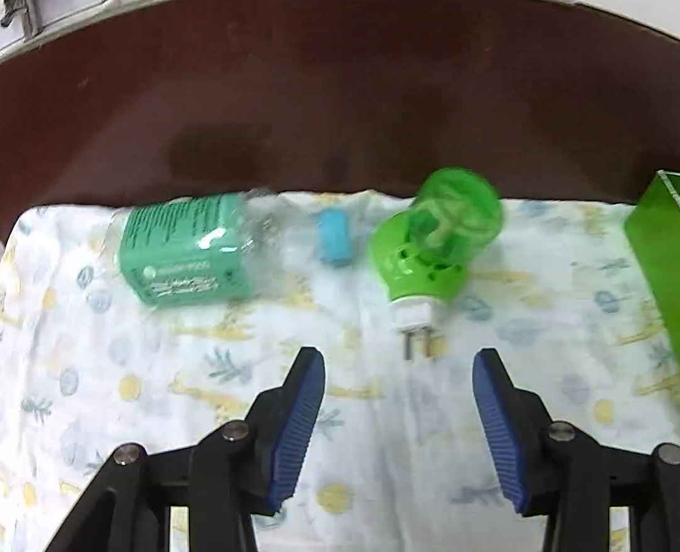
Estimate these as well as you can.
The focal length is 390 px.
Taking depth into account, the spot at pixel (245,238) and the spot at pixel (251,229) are 0.006m apart.
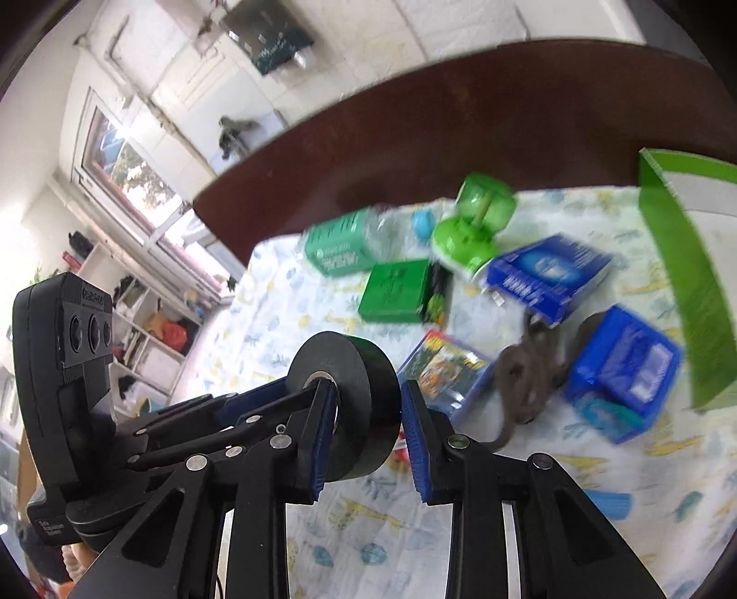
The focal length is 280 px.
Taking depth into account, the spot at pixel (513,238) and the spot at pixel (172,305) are 2.338m apart.
